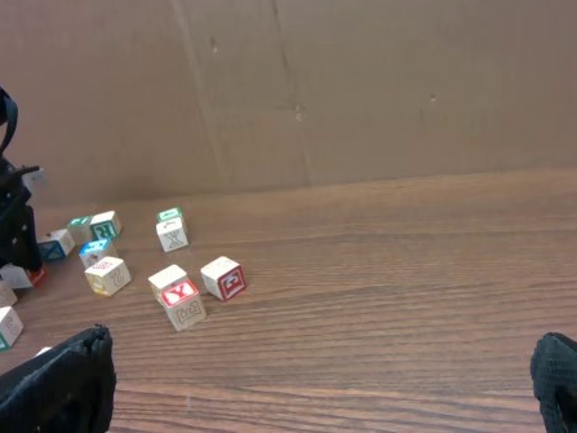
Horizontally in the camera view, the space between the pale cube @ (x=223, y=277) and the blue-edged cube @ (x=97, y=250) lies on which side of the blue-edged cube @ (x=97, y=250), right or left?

right

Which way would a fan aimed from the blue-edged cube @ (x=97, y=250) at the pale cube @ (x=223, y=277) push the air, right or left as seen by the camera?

right

